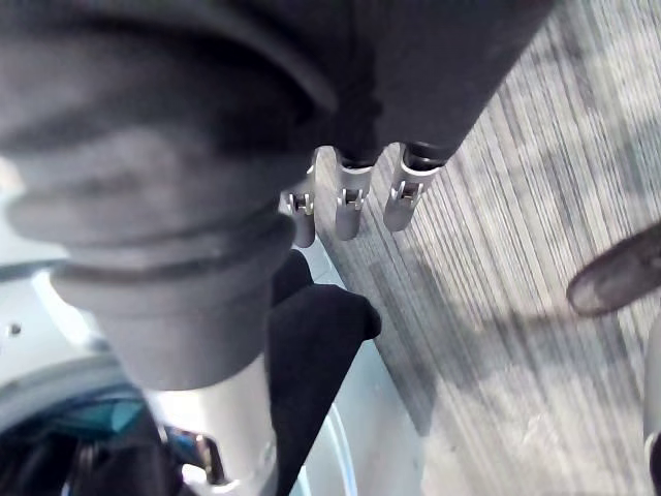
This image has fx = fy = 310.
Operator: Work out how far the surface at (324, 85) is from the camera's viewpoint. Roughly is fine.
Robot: 53 millimeters.
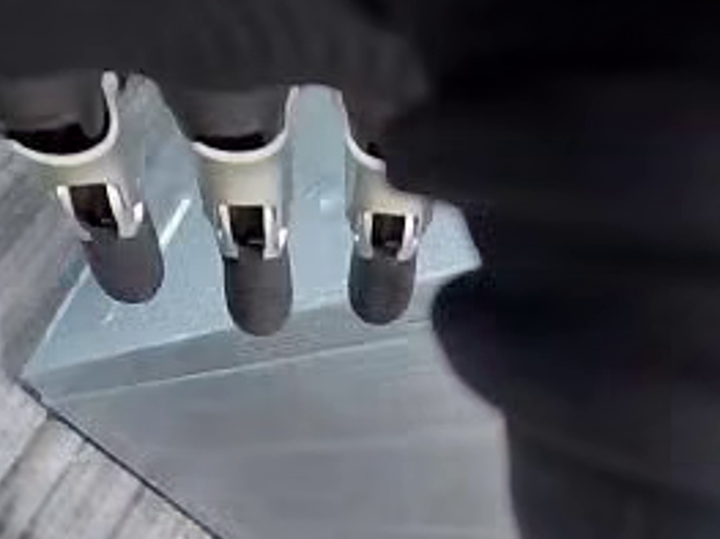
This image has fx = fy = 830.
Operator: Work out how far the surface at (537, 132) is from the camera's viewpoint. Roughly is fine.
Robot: 47 millimeters.
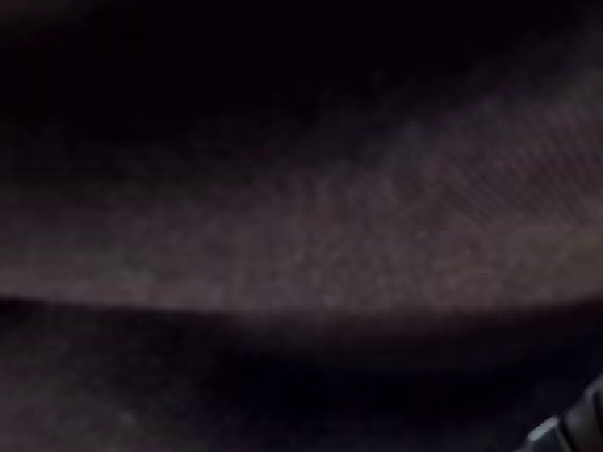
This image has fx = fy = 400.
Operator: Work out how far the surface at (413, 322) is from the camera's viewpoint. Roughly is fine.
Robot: 59 millimeters.
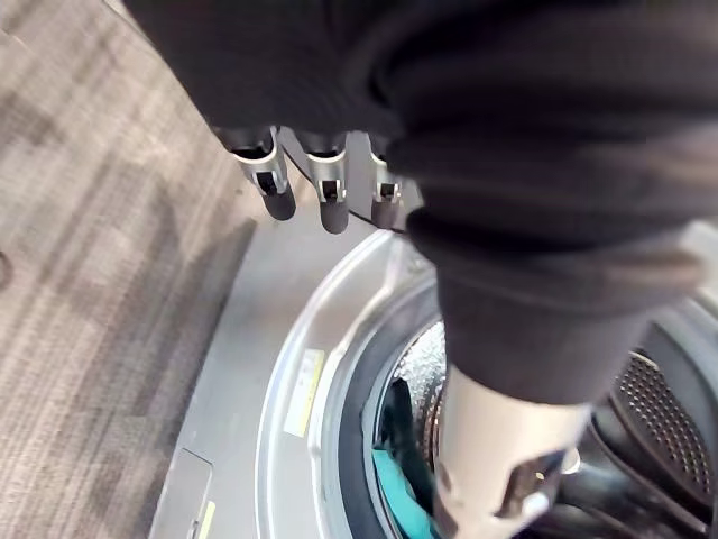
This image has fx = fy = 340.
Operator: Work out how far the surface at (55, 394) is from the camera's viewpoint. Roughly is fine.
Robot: 385 millimeters.
